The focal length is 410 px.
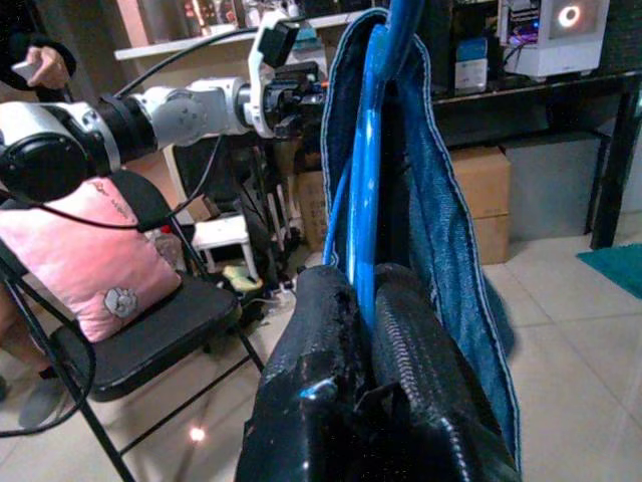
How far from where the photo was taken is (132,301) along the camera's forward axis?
95.3cm

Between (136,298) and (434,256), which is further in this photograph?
(136,298)

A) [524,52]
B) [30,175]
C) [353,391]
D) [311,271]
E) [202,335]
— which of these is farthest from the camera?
[524,52]

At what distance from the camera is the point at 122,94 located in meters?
0.402

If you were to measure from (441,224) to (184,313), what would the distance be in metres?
0.932

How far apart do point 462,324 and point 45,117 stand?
352 millimetres

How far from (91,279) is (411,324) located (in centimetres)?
99.4

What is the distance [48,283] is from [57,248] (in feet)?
0.268

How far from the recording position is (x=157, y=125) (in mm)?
390

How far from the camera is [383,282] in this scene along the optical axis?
0.281 feet

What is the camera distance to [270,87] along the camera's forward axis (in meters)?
0.441

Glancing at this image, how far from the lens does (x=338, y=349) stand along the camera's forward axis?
6.5 centimetres

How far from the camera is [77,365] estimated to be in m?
0.896

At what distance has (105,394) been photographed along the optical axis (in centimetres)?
83.2

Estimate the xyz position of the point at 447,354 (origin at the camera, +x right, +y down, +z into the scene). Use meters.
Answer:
(0.020, 0.019, 0.064)

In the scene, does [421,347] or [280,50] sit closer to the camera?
[421,347]

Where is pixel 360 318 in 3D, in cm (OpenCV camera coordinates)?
(0.8, 1.6, 7.6)

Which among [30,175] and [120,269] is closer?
[30,175]

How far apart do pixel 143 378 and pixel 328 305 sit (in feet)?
3.012

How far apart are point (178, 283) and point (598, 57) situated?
1.426 metres

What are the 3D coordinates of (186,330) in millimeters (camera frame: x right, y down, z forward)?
(-304, 217, 913)

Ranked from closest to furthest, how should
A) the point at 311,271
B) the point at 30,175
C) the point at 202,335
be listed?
1. the point at 311,271
2. the point at 30,175
3. the point at 202,335

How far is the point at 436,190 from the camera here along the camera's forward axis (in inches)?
5.19
